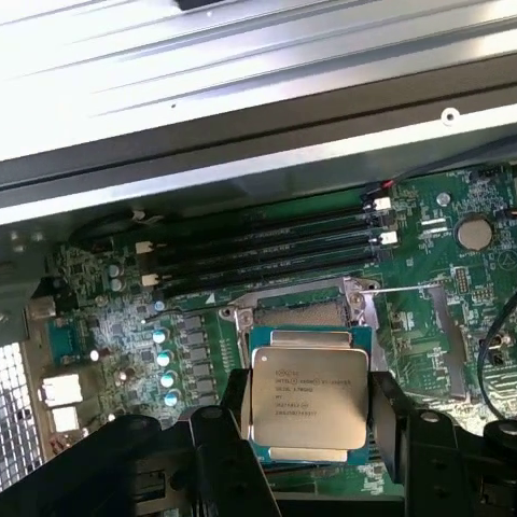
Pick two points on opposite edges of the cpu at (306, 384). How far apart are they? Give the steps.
True span ≈ 4.3 cm
Edge pixels: (306, 330), (306, 461)
Span in the image = 461 - 330 = 131 px
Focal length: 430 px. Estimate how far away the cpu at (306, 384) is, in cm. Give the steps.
Depth = focal length × true span / span in the image = 430 × 4.3 / 131 = 14.1 cm
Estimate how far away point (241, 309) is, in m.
0.272
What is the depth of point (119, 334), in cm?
28.5
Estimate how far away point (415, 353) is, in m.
0.269
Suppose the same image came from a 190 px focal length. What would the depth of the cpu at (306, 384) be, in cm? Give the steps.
Depth = focal length × true span / span in the image = 190 × 4.3 / 131 = 6.2 cm
